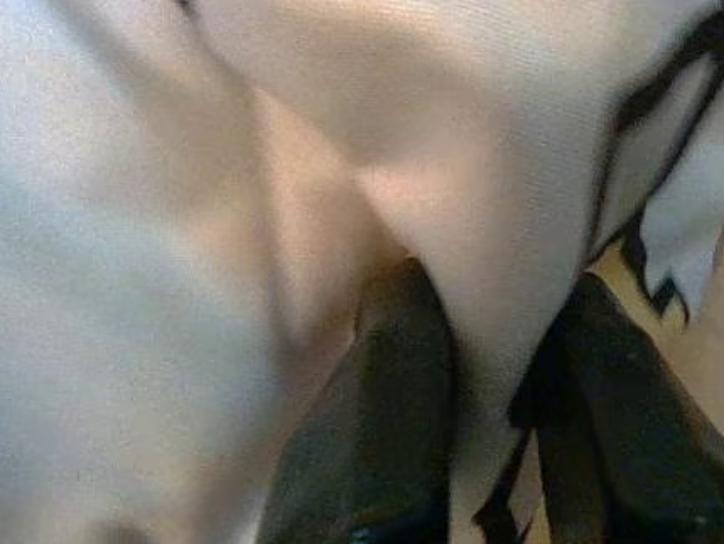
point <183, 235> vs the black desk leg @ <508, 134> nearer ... Not in frame
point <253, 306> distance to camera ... 85 mm
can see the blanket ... Yep
